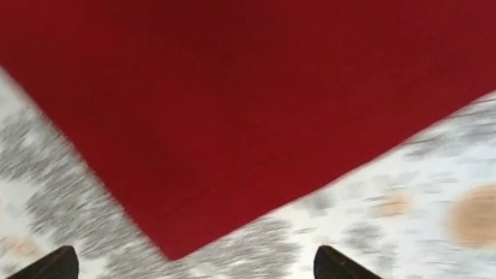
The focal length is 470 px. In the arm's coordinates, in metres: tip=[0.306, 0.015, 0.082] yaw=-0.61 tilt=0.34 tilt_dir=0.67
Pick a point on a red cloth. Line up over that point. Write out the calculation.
Red cloth: at (228, 52)
Spot straight below the gripper: (180, 158)
Error right in the picture ≈ 0.019 m
Error up in the picture ≈ 0.046 m
Picture right, in the arm's axes = (cos(yaw), sin(yaw)) = (cos(-0.61), sin(-0.61)) = (0.820, -0.573)
Picture up, in the arm's axes = (-sin(yaw), cos(yaw)) = (0.573, 0.820)
Move = error right × picture right + error up × picture up = 0.019 × (0.820, -0.573) + 0.046 × (0.573, 0.820) = (0.042, 0.027) m
New position = tip + move = (0.306, 0.015) + (0.042, 0.027) = (0.348, 0.042) m
Distance to move = √(0.042² + 0.027²) = 0.050 m
Lined up to begin with (within 0.02 m)? 0.050 ≥ 0.02, so no
